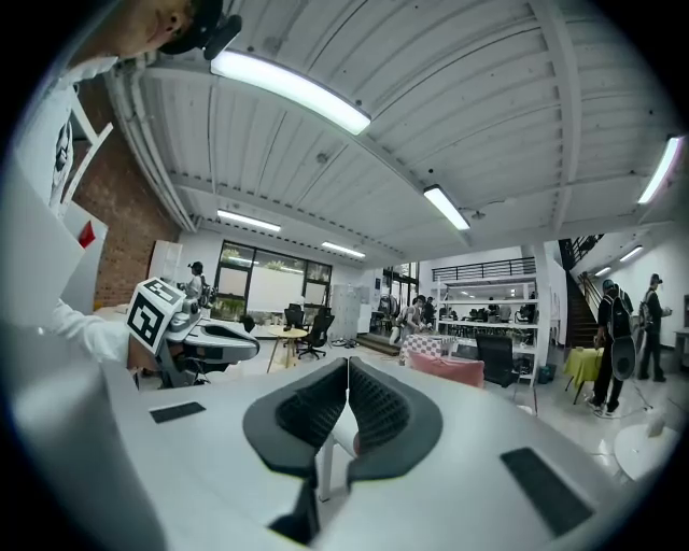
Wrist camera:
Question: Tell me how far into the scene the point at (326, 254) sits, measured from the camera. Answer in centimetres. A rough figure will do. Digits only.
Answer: 596

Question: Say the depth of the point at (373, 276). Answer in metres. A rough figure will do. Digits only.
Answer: 6.89

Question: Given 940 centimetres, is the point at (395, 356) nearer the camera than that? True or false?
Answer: True

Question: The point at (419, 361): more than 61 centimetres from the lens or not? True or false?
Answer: True

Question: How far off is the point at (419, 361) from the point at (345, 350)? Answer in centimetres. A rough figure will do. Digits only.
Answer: 349

